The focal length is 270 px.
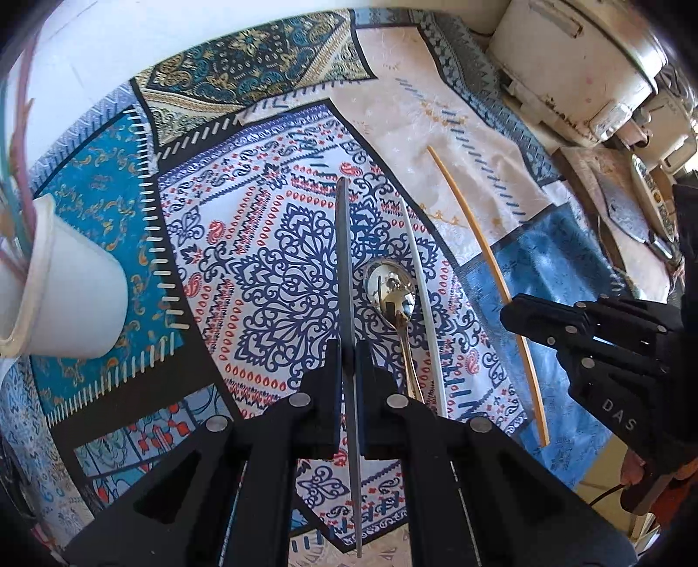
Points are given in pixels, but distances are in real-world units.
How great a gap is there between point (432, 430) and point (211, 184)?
8.06 inches

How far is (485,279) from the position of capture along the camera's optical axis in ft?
0.595

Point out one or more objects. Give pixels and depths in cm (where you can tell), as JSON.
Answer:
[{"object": "grey chopstick", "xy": [344, 279], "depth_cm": 13.5}, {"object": "shiny metal spoon", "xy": [395, 300], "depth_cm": 16.5}, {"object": "worn white appliance", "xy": [575, 65]}, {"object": "white chopstick", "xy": [425, 314], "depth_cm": 16.2}]

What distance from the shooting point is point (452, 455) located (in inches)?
2.48

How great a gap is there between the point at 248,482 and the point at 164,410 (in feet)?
0.442

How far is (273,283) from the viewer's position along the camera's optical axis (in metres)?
0.163

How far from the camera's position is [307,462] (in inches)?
5.30

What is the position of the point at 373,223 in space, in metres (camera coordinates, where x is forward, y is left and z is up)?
(0.182, -0.017, 0.040)

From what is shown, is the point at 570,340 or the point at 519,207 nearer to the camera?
the point at 570,340

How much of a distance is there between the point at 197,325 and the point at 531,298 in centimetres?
20.8

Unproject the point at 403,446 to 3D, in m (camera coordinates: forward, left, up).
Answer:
(0.065, -0.016, -0.048)

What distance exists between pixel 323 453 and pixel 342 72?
0.326 m

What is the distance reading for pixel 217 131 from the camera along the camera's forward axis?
0.191 m

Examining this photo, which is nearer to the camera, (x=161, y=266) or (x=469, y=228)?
(x=161, y=266)

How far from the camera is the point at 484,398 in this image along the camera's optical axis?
157mm

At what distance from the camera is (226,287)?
158 mm

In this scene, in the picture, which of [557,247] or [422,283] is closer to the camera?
[422,283]

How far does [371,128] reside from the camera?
8.12 inches
